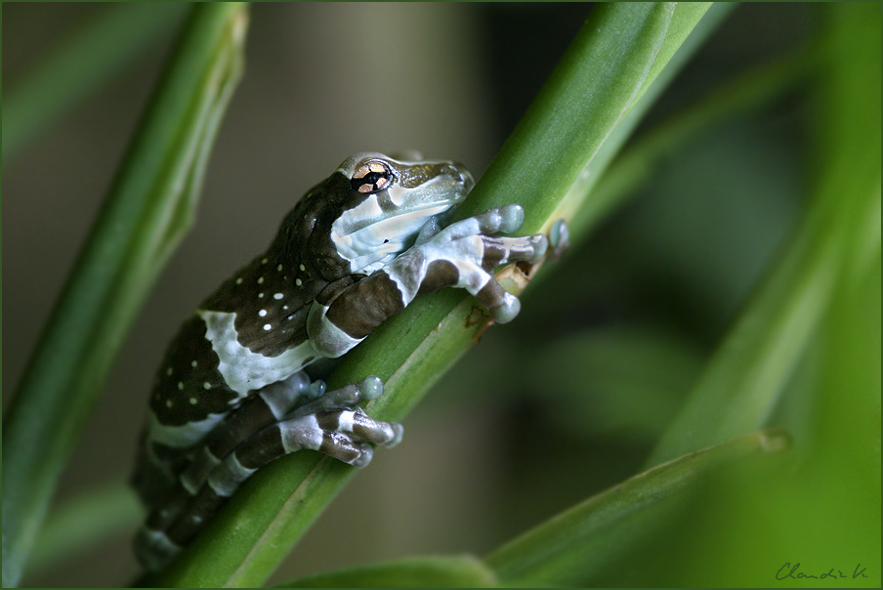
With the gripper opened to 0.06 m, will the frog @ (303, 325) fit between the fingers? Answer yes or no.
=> yes
